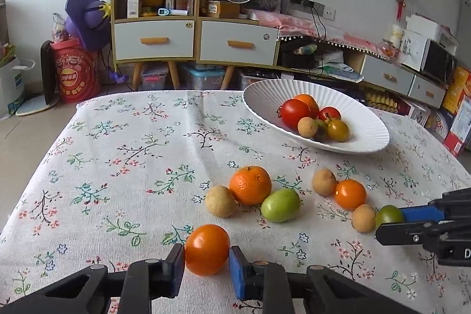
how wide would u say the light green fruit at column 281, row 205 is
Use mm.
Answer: 36
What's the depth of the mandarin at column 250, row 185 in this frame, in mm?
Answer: 208
